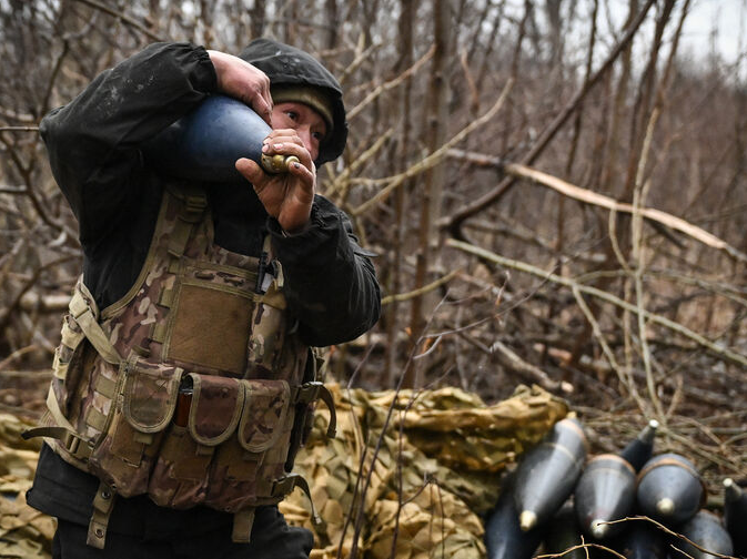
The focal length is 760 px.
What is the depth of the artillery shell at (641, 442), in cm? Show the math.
Opposite edges: (658, 422), (623, 459)
Actual span ≈ 19.8 cm
Span in pixels = √((658 - 623)² + (459 - 422)²) = 51 px
Distance from the camera = focal length · actual span / span in pixels = 760 · 19.8 / 51 = 295.1 cm
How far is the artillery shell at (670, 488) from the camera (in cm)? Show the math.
Opposite edges: (671, 453), (671, 524)
Actual span ≈ 25.3 cm
Span in pixels = 524 - 453 = 71 px
Distance from the camera = focal length · actual span / span in pixels = 760 · 25.3 / 71 = 270.8 cm
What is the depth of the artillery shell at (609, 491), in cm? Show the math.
Opposite edges: (604, 454), (604, 538)
Actual span ≈ 30.7 cm
Span in pixels = 538 - 454 = 84 px
Distance from the camera = focal length · actual span / span in pixels = 760 · 30.7 / 84 = 277.8 cm
